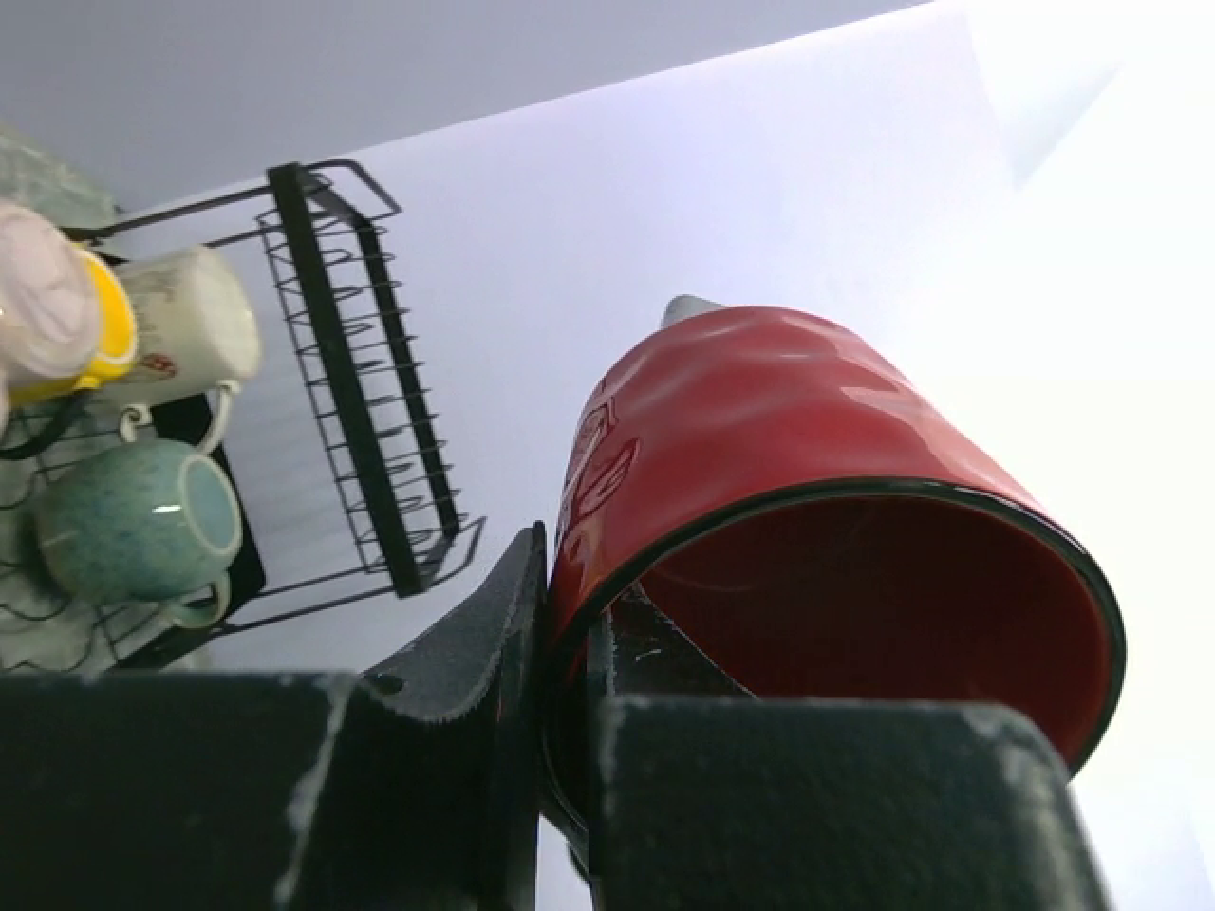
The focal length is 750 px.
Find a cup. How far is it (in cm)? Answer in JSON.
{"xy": [141, 522], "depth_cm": 45.0}
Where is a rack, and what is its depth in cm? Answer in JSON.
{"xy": [382, 464], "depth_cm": 43.8}
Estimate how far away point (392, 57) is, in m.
0.629
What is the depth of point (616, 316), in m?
0.729
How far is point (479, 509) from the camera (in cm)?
70.8
